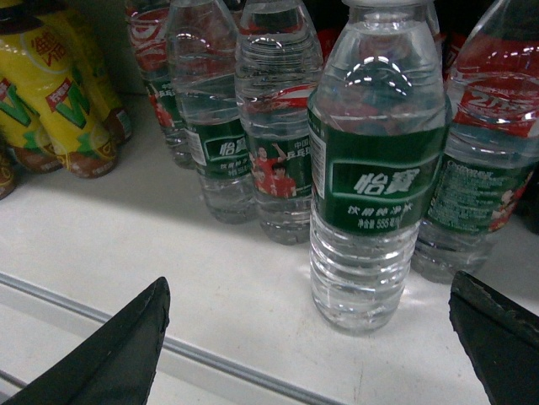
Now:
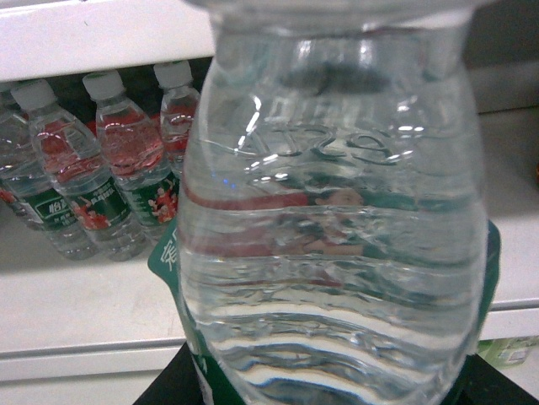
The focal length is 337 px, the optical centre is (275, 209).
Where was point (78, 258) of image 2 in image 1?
[227, 221]
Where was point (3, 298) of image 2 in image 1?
[136, 243]
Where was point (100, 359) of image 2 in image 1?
[240, 387]
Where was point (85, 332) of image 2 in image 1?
[226, 337]
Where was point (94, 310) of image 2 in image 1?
[241, 306]
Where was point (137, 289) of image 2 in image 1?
[303, 296]
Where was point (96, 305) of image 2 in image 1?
[244, 299]
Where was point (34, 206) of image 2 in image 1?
[203, 140]
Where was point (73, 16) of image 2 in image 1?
out of view
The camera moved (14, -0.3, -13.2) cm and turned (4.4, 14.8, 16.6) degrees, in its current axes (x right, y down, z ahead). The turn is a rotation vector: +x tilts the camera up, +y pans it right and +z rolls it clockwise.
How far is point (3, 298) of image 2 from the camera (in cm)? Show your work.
In image 1: (136, 243)
Lens distortion: small
Without the rotation = (136, 243) rotated by (-4.4, -14.8, -16.6) degrees = (40, 336)
Disparity in y = 336 - 298 = 38 px
Pixels from centre = 336 - 209 = 127 px
Depth = (focal length × move down - pixels from centre × move ahead) / disparity = (337 × (-0.3) - 127 × (-13.2)) / 38 = (-101.1 - (-1676.4)) / 38 = 1575.3 / 38 = 41.5 cm
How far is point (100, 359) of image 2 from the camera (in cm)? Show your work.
In image 1: (240, 387)
Lens distortion: small
Without the rotation = (240, 387) rotated by (-4.4, -14.8, -16.6) degrees = (208, 446)
Disparity in x = 208 - 100 = 108 px
Pixels from centre = 208 - 275 = -67 px
Depth = (focal length × move right - pixels from centre × move ahead) / disparity = (337 × 14 - (-67) × (-13.2)) / 108 = (4718 - 884.4) / 108 = 3833.6 / 108 = 35.5 cm
